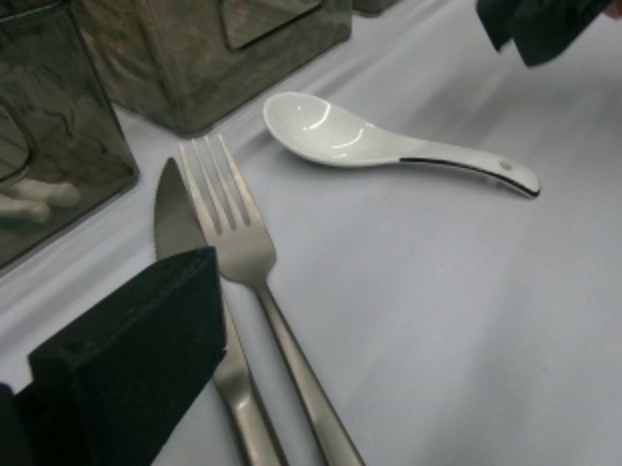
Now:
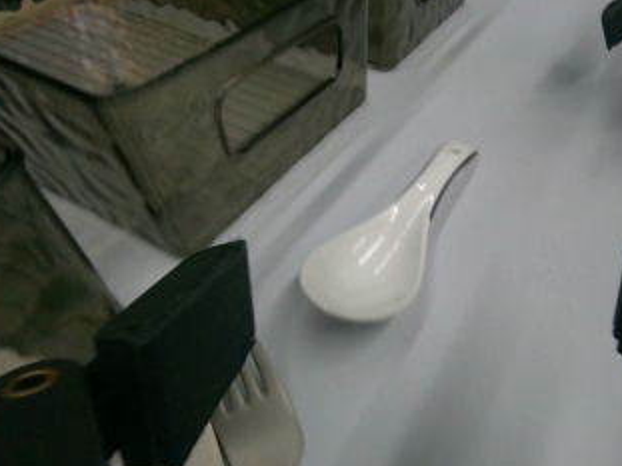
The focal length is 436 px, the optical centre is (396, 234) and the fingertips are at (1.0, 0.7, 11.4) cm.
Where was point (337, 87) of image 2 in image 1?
[323, 18]
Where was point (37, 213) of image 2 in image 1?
[79, 54]
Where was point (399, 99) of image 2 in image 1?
[378, 39]
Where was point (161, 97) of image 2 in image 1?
out of view
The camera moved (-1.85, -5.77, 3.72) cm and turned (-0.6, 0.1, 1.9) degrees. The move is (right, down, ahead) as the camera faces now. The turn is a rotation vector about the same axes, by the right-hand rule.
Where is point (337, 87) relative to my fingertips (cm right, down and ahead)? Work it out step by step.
In image 1: (323, 18)
Lens distortion: small
Corrected for the turn = (323, 18) rotated by (0.6, -0.1, -1.9) degrees = (315, 15)
Parallax in y = 15 − 87 = -72 px
Pixels from centre = 15 − 234 = -219 px
Depth = (focal length × move down − pixels from centre × move ahead) ÷ parallax = (436 × (-5.77) − (-219) × 3.72) ÷ (-72) = (-2515.72 − (-814.68)) ÷ (-72) = -1701.04 ÷ (-72) = 23.6 cm
Right of the camera = (x − centre x) × depth ÷ focal length = (337 − 396) × 23.6 ÷ 436 = -3.2 cm
Down from the camera = (y − centre y) × depth ÷ focal length = (87 − 234) × 23.6 ÷ 436 = -8.0 cm
From the fingertips = (right, down, depth) − fingertips = (-3.2, -8.0, 23.6) − (1.0, 0.7, 11.4) = (-4.2, -8.7, 12.2) cm
Would closing now pinch that exact spot? no
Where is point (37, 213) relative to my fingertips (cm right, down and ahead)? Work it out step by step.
In image 1: (79, 54)
Lens distortion: small
Corrected for the turn = (79, 54) rotated by (0.6, -0.1, -1.9) degrees = (71, 59)
Parallax in y = 59 − 213 = -154 px
Pixels from centre = 59 − 234 = -175 px
Depth = (focal length × move down − pixels from centre × move ahead) ÷ parallax = (436 × (-5.77) − (-175) × 3.72) ÷ (-154) = (-2515.72 − (-651)) ÷ (-154) = -1864.72 ÷ (-154) = 12.1 cm
Right of the camera = (x − centre x) × depth ÷ focal length = (37 − 396) × 12.1 ÷ 436 = -10.0 cm
Down from the camera = (y − centre y) × depth ÷ focal length = (213 − 234) × 12.1 ÷ 436 = -0.6 cm
From the fingertips = (right, down, depth) − fingertips = (-10.0, -0.6, 12.1) − (1.0, 0.7, 11.4) = (-11.0, -1.3, 0.7) cm
Would closing now pinch that exact spot? no
